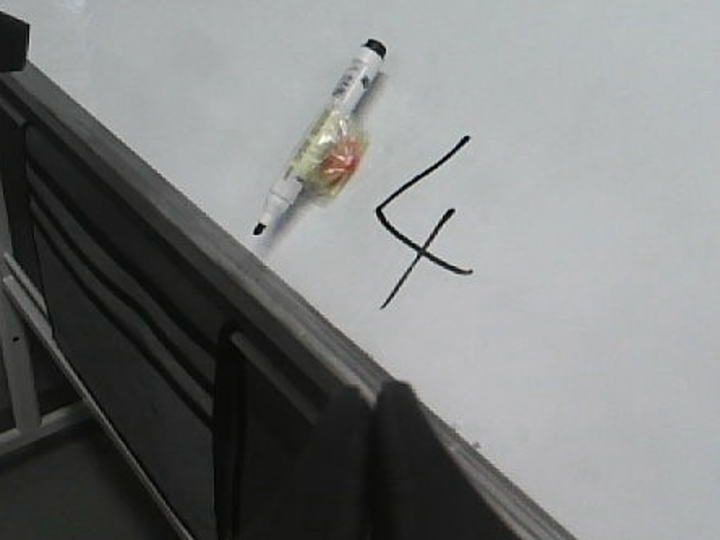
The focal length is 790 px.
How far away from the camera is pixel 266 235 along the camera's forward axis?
0.463 m

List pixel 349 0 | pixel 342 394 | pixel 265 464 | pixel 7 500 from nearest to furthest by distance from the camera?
pixel 342 394 < pixel 349 0 < pixel 265 464 < pixel 7 500

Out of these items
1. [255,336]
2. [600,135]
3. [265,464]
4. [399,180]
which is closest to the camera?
[600,135]

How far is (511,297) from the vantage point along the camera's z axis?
1.220 feet

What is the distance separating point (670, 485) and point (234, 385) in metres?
0.384

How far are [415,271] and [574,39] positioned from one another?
0.478ft

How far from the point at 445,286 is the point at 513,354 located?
51mm

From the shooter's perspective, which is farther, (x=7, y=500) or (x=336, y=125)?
(x=7, y=500)

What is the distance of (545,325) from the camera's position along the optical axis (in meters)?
0.359

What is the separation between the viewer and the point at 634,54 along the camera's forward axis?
1.257 feet

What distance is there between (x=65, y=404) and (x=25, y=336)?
0.208 meters

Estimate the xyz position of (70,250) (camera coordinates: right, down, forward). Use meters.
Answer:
(-0.294, -0.020, 0.817)

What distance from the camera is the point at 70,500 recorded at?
4.452 ft

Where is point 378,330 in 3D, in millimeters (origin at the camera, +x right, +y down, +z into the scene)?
(9, 30, 402)

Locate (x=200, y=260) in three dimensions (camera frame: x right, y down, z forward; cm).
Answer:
(-9.7, -0.6, 48.5)

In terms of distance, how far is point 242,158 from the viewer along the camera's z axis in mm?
497

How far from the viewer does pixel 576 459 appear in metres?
0.332

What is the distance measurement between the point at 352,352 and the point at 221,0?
30.2 cm

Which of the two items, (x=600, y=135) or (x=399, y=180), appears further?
(x=399, y=180)

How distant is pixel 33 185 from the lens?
837 mm

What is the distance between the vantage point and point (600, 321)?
1.137ft

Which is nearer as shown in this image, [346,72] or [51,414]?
[346,72]

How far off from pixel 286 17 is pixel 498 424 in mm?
313
